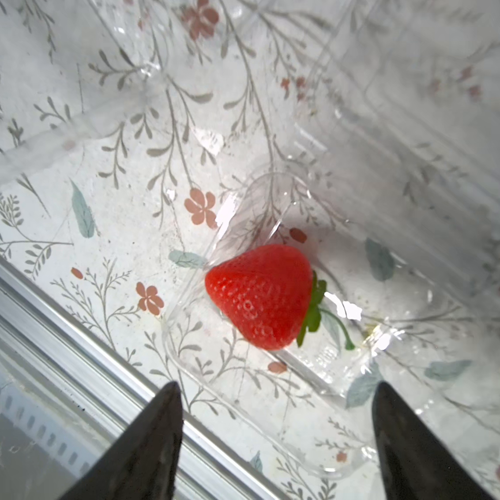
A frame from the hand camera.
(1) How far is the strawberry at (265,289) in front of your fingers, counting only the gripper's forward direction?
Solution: 25 millimetres in the pointing direction.
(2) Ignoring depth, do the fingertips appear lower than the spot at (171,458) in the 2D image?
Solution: No.
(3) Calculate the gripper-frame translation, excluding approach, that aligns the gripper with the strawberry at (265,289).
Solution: Approximately 6 millimetres left and 22 millimetres up.
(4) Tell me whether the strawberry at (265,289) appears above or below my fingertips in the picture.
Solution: In the picture, the strawberry at (265,289) is above the fingertips.
